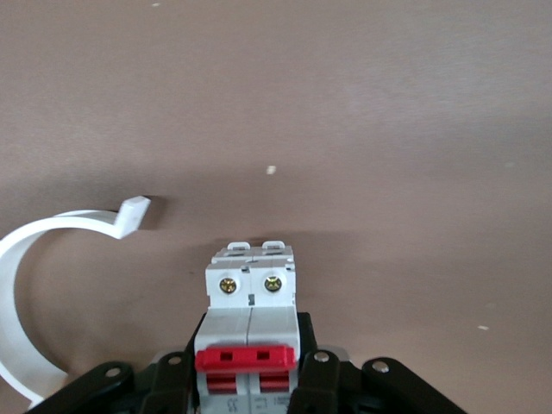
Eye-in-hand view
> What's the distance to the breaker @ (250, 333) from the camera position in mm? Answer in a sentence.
In this image, the depth of the breaker @ (250, 333) is roughly 117 millimeters.
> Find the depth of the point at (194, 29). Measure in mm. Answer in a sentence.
The point at (194, 29) is at a depth of 173 millimeters.
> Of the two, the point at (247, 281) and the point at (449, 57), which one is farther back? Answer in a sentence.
Between the point at (247, 281) and the point at (449, 57), the more distant from the lens is the point at (449, 57).
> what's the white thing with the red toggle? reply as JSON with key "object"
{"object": "circuit breaker"}
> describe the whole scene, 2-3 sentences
The view is mostly a plain brownish-grey surface with a few small pale specks. At the bottom, black gripper fingers are on either side of a white breaker with a red toggle and two screw terminals. A curved white piece, open like a hook, is at the left edge.
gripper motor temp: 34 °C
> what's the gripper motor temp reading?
34 °C
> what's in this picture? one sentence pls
A white two-pole circuit breaker with a red switch sits between black gripper fingers, with a curved white part to its left on a plain brownish surface.
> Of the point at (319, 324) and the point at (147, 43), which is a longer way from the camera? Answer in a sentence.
Between the point at (319, 324) and the point at (147, 43), the more distant from the lens is the point at (319, 324).
